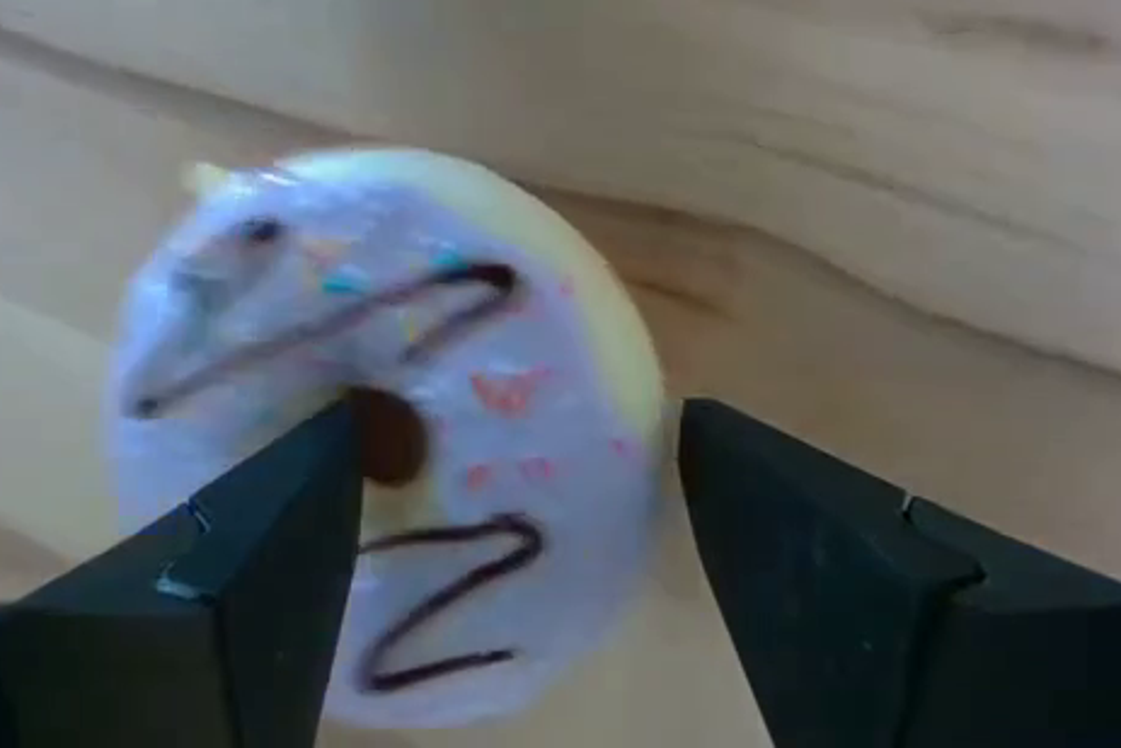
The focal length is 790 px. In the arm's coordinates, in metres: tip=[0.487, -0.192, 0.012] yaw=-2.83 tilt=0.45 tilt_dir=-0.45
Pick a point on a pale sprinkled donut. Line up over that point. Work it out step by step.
Pale sprinkled donut: at (383, 422)
Going straight down, the gripper lands at: (538, 445)
Gap right in the image: about -0.020 m
Gap up in the image: about 0.003 m
Image right, in the arm's axes = (cos(yaw), sin(yaw)) = (cos(-2.83), sin(-2.83)) = (-0.952, -0.307)
Image up, in the arm's axes = (-sin(yaw), cos(yaw)) = (0.307, -0.952)
Move = gap right * image right + gap up * image up = -0.020 * (-0.952, -0.307) + 0.003 * (0.307, -0.952) = (0.020, 0.003) m
Target = tip + move = (0.487, -0.192) + (0.020, 0.003) = (0.507, -0.189) m
Distance to move = sqrt(0.020^2 + 0.003^2) = 0.02022 m
Lined up already (within 0.02 m)? 0.02022 >= 0.02, so no
